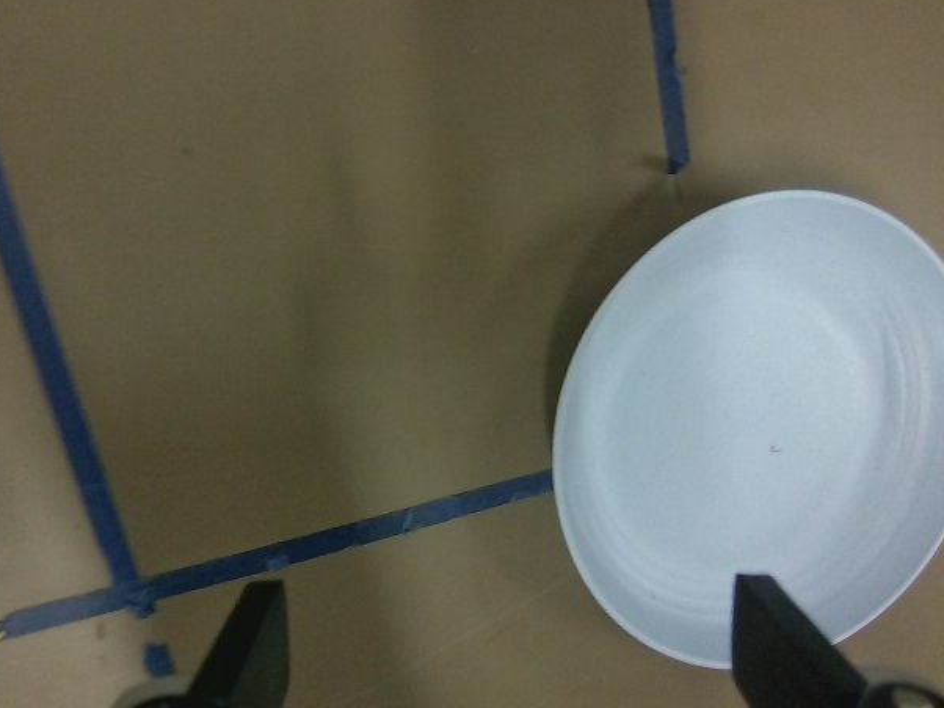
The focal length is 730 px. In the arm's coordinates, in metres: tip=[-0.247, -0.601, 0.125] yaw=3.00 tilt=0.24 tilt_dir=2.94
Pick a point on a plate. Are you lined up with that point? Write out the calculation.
Plate: at (750, 424)
Where the gripper would land: (404, 443)
Offset right in the image ≈ 0.152 m
Offset up in the image ≈ -0.005 m, ignoring height (the point only appears above the landing spot because of the viewpoint)
Image right, in the arm's axes = (cos(yaw), sin(yaw)) = (cos(3.00), sin(3.00)) = (-0.990, 0.141)
Image up, in the arm's axes = (-sin(yaw), cos(yaw)) = (-0.141, -0.990)
Move = offset right * image right + offset up * image up = 0.152 * (-0.990, 0.141) + (-0.005) * (-0.141, -0.990) = (-0.150, 0.026) m
Target = tip + move = (-0.247, -0.601) + (-0.150, 0.026) = (-0.397, -0.575) m
Distance to move = sqrt((-0.150)^2 + 0.026^2) = 0.152 m
Lined up (within 0.02 m)? 0.152 >= 0.02, so no
